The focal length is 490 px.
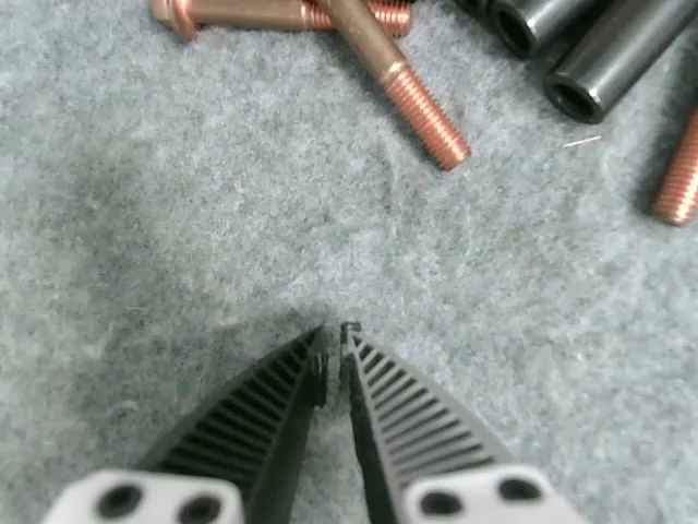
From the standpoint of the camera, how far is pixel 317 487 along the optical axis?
126mm

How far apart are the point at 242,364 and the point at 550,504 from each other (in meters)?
0.085

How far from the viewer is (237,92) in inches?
5.37

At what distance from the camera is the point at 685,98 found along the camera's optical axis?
11.2cm

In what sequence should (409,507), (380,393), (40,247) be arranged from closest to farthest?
1. (409,507)
2. (380,393)
3. (40,247)

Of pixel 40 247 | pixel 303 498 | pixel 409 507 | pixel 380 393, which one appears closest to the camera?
pixel 409 507

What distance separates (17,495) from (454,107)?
168 mm

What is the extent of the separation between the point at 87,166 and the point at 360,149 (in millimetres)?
83

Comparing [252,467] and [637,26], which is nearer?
[252,467]

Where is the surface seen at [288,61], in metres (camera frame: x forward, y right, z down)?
(0.134, -0.016, -0.054)

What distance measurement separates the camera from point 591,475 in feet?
0.364

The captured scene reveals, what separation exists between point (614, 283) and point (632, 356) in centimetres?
1.7

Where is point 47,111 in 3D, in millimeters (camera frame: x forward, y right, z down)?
(151, -92, -46)

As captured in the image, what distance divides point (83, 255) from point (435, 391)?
0.110 m

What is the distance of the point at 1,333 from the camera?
15.1 cm

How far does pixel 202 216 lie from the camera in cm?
13.7

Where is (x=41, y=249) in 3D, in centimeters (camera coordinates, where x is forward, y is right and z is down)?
(14.9, -9.3, -0.4)

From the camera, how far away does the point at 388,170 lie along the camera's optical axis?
0.125 meters

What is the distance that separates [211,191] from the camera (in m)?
0.137

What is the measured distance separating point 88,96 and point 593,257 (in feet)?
0.480

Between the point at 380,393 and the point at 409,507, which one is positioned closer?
the point at 409,507

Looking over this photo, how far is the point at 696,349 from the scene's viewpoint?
0.354ft

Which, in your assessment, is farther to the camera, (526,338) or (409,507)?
(526,338)
